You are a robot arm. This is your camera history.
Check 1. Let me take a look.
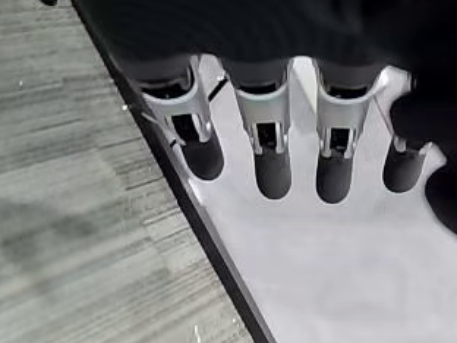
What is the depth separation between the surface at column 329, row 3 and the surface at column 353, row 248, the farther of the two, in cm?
43.8 cm.

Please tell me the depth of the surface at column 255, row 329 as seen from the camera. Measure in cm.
Depth: 69.5 cm.

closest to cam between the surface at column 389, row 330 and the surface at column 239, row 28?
The nearer one is the surface at column 239, row 28.

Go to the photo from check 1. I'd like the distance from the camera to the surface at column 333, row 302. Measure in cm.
The depth is 56.0 cm.

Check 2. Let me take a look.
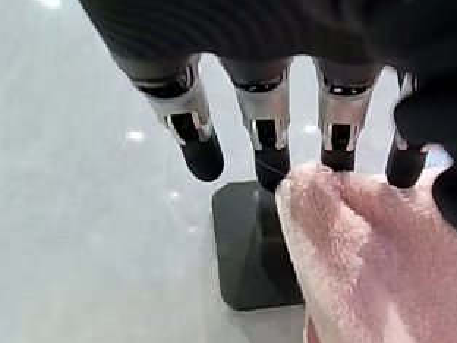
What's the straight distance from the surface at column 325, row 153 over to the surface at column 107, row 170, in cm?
I'd say 13.3 cm.

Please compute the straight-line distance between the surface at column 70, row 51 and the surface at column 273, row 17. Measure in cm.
About 23.4 cm.

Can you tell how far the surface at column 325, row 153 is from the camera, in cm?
Close to 18.6 cm.

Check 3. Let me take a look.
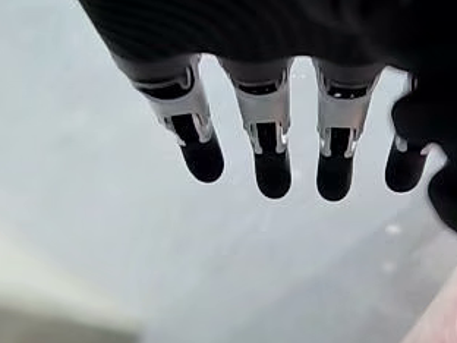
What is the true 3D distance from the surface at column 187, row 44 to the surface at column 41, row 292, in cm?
Approximately 23.4 cm.

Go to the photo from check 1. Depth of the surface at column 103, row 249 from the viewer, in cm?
Maybe 63.8 cm.

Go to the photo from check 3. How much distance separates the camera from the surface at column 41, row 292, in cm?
About 28.2 cm from the camera.

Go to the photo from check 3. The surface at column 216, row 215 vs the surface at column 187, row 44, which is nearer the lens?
The surface at column 187, row 44 is nearer.

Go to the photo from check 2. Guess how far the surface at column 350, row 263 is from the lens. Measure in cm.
It's about 19.5 cm away.

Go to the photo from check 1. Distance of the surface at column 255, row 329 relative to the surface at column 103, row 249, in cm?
About 25.2 cm, straight-line.

